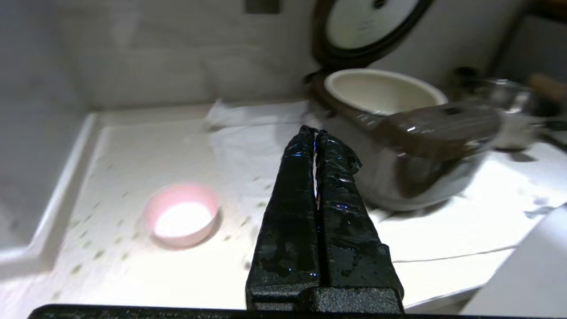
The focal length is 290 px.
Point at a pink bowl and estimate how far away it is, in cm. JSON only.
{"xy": [182, 209], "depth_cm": 51.0}
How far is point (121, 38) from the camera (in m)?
0.623
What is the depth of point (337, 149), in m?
0.120
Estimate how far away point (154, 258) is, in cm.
44.0
